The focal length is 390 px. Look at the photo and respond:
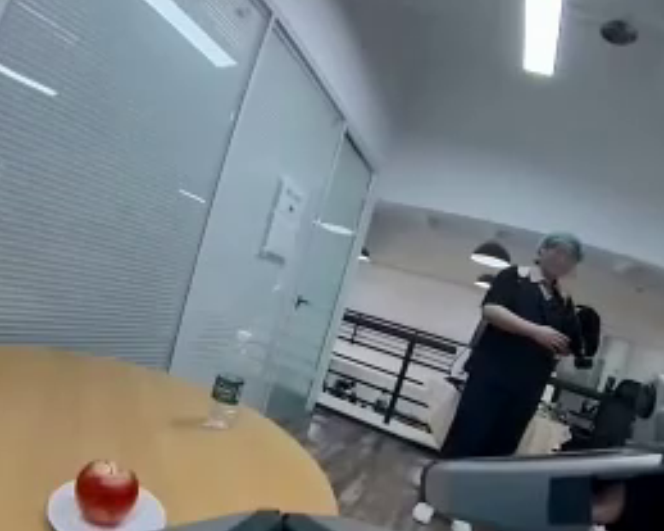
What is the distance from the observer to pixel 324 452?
2.49 m

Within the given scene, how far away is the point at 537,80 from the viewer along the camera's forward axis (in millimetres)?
3317

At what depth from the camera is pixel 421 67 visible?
12.070ft

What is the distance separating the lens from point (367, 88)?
2988 mm

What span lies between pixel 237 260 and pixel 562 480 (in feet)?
6.16

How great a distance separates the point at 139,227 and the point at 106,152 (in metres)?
0.30

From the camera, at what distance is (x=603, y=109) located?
3226 millimetres

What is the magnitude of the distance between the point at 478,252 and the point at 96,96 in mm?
4488

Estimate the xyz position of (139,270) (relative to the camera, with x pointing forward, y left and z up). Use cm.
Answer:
(134.2, 71.6, -0.4)

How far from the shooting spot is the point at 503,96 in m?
3.49

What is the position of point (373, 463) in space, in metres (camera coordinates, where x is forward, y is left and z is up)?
(2.556, -0.324, -1.408)

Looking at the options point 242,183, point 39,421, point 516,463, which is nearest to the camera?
point 516,463

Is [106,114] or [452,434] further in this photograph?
[452,434]

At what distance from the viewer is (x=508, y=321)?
1.90 meters

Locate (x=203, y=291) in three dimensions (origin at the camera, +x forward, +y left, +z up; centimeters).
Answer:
(171.9, 59.0, -11.0)

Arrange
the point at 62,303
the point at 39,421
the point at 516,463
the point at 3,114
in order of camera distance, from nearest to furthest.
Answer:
the point at 516,463 < the point at 39,421 < the point at 3,114 < the point at 62,303

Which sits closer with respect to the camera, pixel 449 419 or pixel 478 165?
pixel 449 419

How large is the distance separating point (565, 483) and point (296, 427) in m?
2.96

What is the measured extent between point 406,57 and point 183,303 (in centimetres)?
316.7

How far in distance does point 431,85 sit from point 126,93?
10.659ft

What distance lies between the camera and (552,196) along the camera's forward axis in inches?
127.26

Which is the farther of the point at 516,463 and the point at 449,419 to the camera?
the point at 449,419

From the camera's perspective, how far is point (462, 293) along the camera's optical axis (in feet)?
15.85
